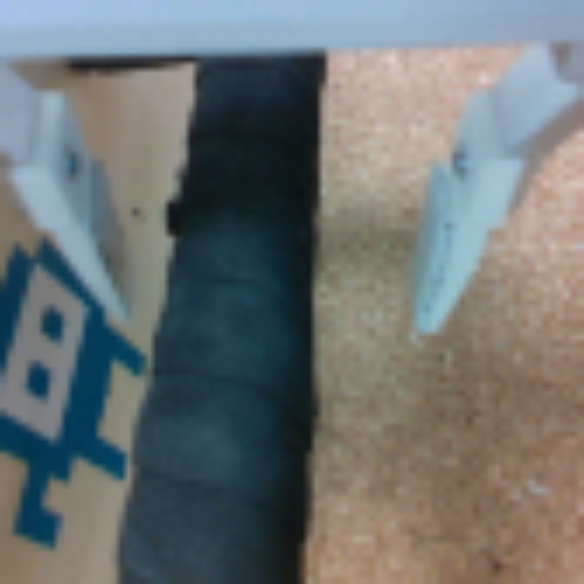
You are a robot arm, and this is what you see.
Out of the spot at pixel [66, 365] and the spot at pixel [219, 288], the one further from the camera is the spot at pixel [66, 365].
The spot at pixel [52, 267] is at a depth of 194 millimeters.
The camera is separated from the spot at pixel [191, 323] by 127 millimeters.
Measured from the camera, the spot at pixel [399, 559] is 245 millimeters away.
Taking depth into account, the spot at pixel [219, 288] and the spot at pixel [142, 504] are 38 millimeters apart.
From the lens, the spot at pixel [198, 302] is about 128 millimeters away.
